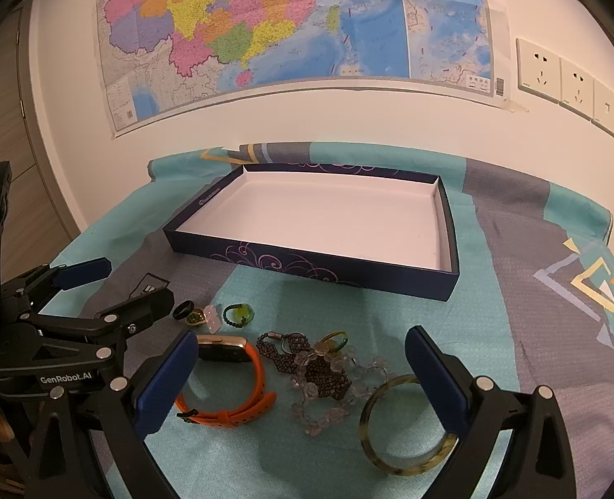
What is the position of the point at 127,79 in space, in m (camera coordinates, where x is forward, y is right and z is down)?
(0.417, -0.456, -0.446)

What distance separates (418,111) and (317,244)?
26.8 centimetres

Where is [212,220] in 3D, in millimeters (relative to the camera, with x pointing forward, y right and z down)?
(312, -122, -38)

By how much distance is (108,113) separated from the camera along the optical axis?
503mm

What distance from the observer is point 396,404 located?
0.412ft

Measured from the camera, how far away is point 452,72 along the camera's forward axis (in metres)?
0.257

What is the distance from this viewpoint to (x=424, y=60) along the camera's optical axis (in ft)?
0.861

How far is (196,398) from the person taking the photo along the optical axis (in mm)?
137

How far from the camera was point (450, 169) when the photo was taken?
330mm

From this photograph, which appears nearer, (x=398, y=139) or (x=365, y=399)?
(x=365, y=399)

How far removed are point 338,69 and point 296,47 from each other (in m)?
0.079

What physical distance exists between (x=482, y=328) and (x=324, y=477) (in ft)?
0.500

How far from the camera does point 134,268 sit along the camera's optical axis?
0.834 ft

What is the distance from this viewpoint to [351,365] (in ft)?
0.497

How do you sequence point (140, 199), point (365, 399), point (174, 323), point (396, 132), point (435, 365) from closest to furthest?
1. point (435, 365)
2. point (365, 399)
3. point (174, 323)
4. point (396, 132)
5. point (140, 199)

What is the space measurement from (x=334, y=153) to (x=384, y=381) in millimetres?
345

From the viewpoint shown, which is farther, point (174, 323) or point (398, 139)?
point (398, 139)
